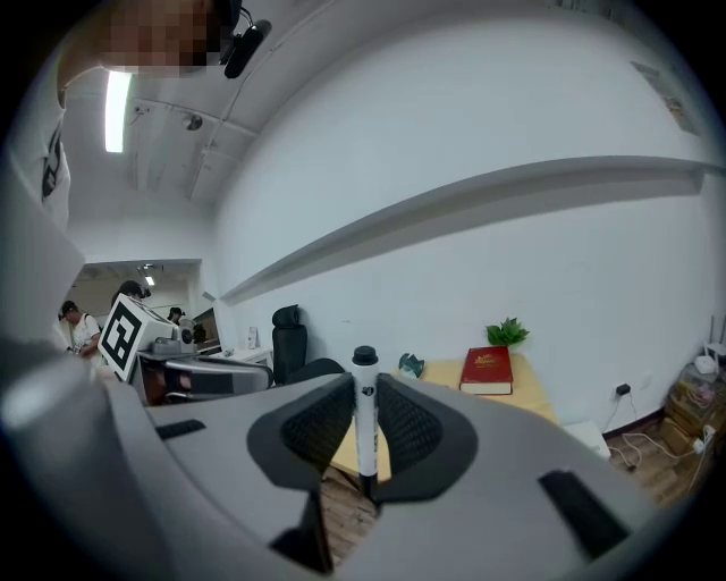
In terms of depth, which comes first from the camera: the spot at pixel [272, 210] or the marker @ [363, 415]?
The marker @ [363, 415]
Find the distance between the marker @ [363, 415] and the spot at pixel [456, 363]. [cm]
78.7 centimetres
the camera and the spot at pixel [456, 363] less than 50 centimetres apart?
No
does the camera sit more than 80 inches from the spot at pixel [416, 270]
No
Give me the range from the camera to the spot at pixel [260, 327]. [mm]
1756 millimetres
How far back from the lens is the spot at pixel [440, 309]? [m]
0.785 metres
